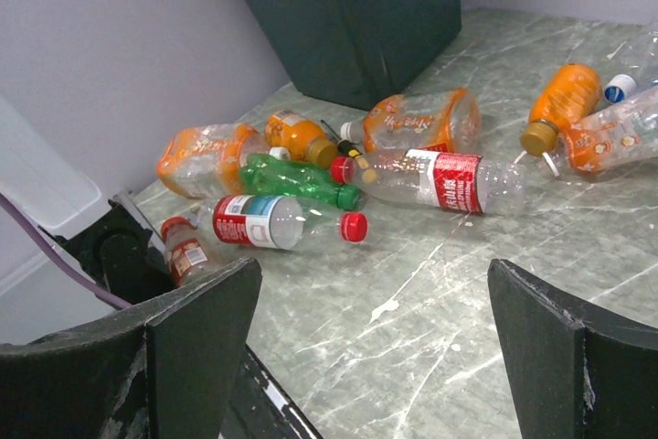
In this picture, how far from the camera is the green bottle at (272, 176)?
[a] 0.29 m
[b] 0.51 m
b
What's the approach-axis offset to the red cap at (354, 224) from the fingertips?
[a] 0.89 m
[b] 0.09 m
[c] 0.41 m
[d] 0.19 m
d
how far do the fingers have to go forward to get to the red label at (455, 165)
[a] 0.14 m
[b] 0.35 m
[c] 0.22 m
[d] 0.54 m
c
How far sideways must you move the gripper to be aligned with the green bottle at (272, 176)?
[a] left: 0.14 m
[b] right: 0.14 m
a
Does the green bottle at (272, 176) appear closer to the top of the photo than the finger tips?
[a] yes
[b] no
a
